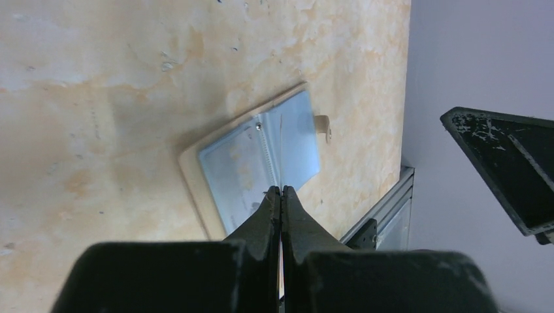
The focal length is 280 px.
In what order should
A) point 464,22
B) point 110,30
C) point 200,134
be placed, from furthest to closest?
point 464,22
point 200,134
point 110,30

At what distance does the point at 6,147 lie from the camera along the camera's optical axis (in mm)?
131

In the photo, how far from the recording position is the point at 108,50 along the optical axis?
0.507ft

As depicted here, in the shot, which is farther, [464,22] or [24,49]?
[464,22]

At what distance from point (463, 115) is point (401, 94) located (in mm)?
362

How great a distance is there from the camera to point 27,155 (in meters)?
0.136

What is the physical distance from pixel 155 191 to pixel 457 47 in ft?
1.778

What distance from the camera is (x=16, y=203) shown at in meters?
0.137

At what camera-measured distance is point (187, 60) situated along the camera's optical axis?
0.626 feet

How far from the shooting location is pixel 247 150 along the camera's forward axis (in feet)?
0.780

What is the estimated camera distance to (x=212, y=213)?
0.740 feet

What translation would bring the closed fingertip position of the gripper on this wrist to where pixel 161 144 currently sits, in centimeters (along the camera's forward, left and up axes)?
(3.7, 8.0, 2.7)

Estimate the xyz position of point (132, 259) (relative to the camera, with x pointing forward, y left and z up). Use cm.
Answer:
(3.2, 1.7, -1.2)

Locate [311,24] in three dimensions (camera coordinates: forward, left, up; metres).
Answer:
(0.283, -0.030, 0.133)

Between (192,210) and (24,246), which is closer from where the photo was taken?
(24,246)

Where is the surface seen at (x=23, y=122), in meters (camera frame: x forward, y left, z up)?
(0.134, 0.123, 0.016)

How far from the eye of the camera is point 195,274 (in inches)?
1.21

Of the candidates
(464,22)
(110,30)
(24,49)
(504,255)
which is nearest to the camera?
(24,49)

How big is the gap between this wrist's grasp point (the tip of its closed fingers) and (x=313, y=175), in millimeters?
176

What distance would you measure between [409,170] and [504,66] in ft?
0.851

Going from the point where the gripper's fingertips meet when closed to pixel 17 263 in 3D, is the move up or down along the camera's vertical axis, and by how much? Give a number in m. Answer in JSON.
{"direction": "down", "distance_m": 0.035}

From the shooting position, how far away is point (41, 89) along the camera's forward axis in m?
0.136

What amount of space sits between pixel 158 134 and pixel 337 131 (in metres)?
0.230

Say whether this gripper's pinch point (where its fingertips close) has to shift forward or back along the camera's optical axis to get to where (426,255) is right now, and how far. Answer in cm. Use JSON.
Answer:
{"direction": "back", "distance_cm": 11.7}

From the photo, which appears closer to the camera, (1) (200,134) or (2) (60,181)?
(2) (60,181)

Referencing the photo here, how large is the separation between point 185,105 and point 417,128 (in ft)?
1.729

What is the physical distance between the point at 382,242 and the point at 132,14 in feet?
1.787
